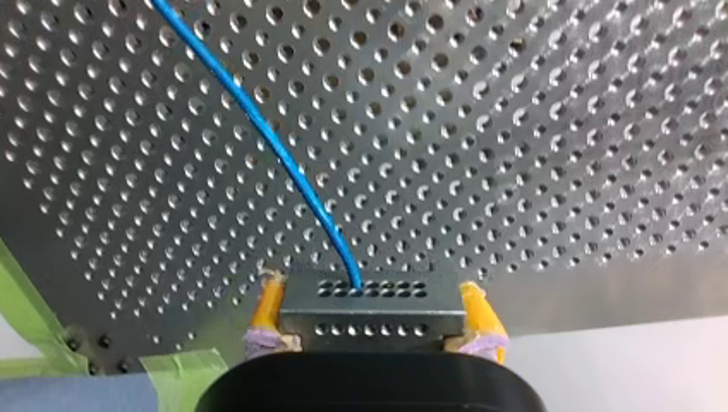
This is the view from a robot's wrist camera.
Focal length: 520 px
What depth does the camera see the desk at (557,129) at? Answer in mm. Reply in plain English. The desk at (557,129) lies at roughly 284 millimeters from the camera.
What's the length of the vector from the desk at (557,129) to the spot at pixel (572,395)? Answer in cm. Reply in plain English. A string stretched from the desk at (557,129) to the spot at pixel (572,395) would measure 27.9 centimeters.
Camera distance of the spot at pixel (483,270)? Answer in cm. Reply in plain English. From where the picture was taken, the spot at pixel (483,270) is about 34.5 centimeters away.
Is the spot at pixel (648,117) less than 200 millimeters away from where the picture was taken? no
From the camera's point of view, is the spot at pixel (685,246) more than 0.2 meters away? yes
